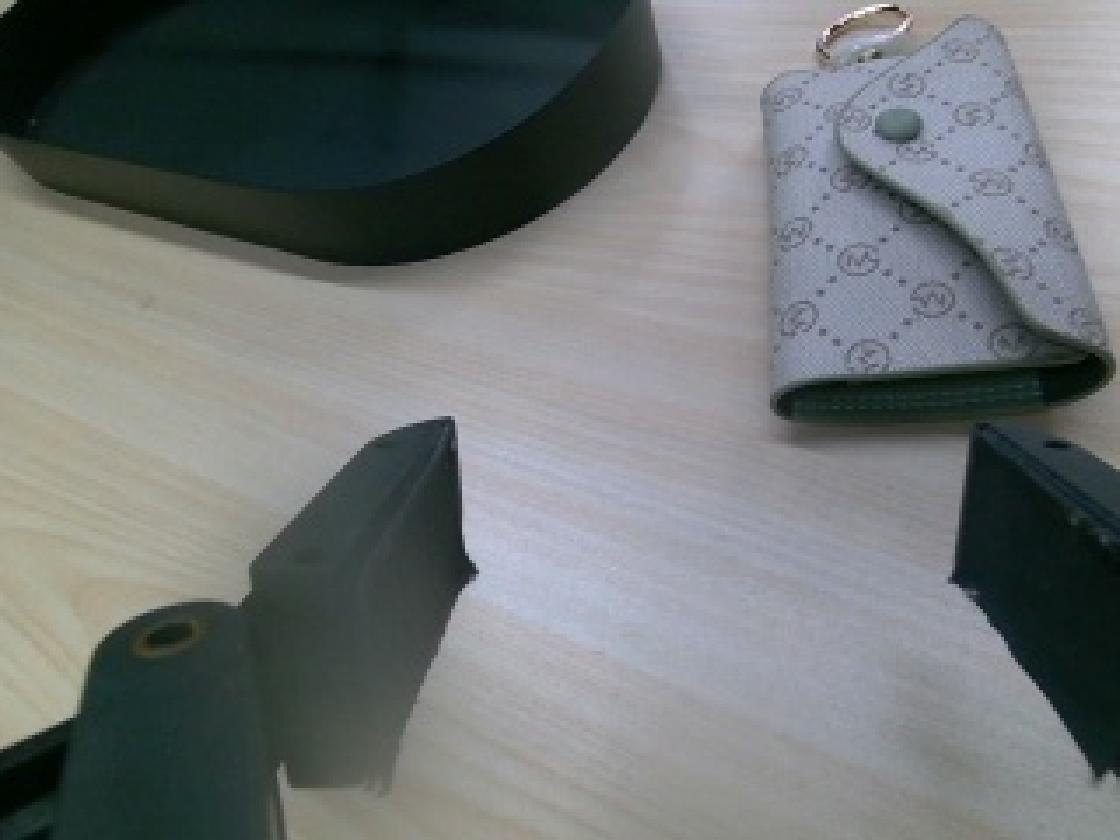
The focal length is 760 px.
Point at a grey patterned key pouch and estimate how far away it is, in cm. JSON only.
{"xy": [936, 306], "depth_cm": 15.2}
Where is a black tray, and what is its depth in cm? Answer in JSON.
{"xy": [337, 131], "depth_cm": 26.7}
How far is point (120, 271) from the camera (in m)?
0.253
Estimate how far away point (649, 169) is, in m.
0.224
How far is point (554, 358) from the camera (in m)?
0.193
